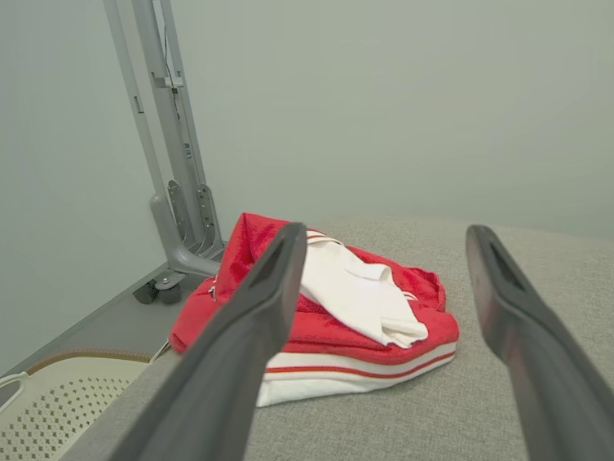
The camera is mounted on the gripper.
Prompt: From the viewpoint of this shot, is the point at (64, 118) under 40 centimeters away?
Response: No.

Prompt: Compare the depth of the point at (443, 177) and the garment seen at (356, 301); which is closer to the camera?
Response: The garment seen at (356, 301).

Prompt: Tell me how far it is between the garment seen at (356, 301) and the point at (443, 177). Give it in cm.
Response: ~54.2 centimeters.

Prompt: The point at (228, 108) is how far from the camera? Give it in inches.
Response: ~36.0 inches.

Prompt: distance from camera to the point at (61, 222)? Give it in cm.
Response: ~78.8 centimeters.

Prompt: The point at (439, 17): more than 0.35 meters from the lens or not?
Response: Yes.

